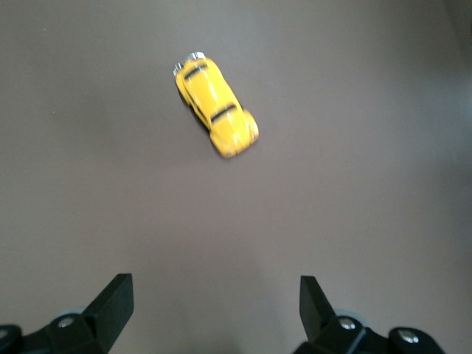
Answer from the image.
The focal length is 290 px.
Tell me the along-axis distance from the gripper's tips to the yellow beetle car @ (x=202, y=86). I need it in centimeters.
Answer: 13.5 cm.
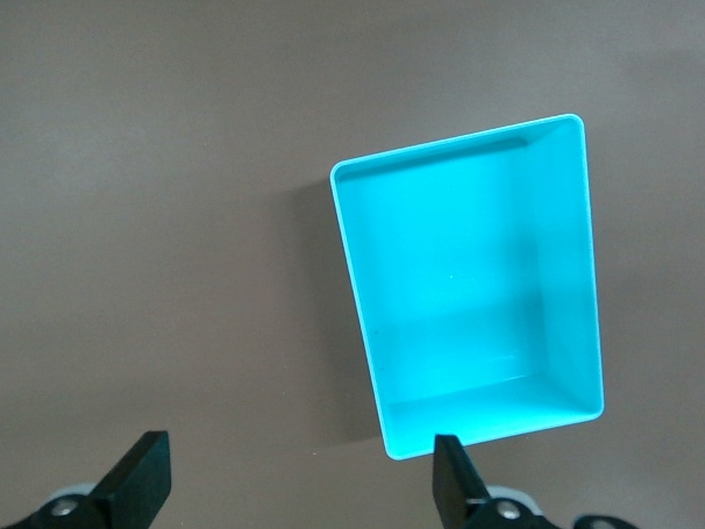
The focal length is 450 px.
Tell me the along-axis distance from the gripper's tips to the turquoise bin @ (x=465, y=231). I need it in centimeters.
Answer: 37.8 cm.
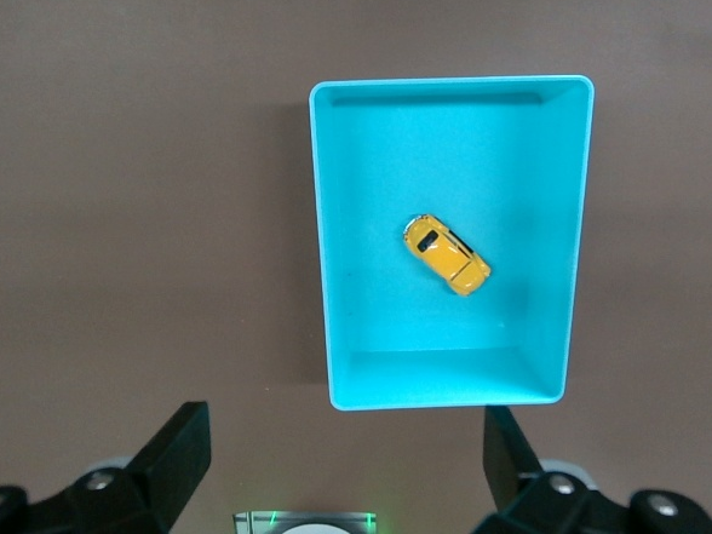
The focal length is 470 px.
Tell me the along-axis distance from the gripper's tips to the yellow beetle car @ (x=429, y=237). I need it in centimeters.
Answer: 34.0 cm.
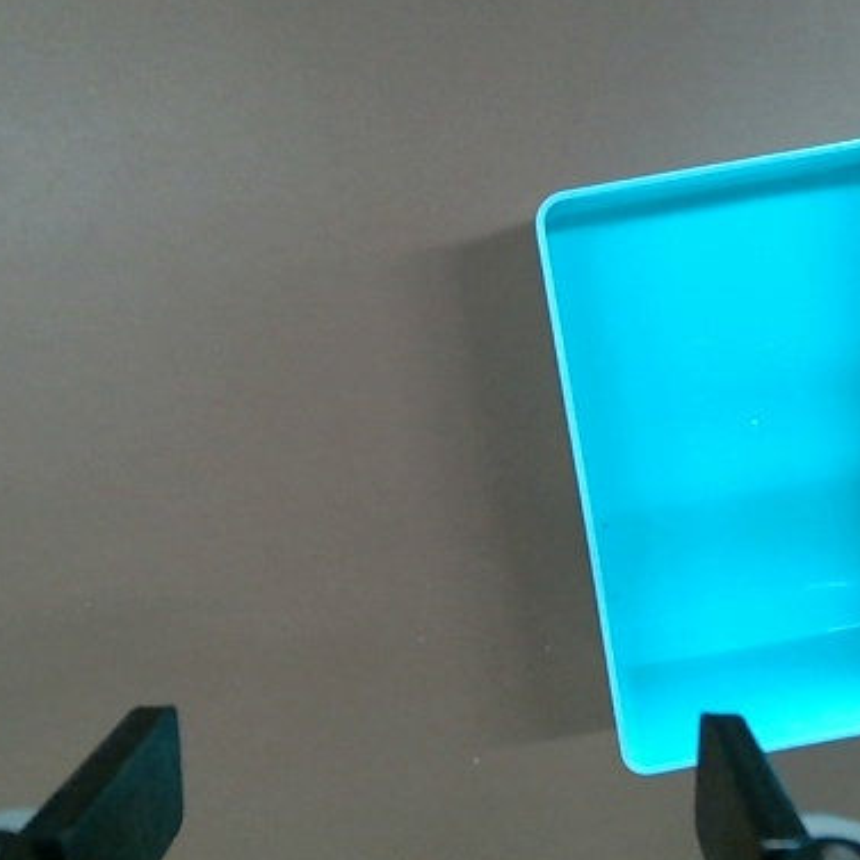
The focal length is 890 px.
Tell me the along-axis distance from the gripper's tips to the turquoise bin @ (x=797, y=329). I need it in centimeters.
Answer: 38.6 cm.
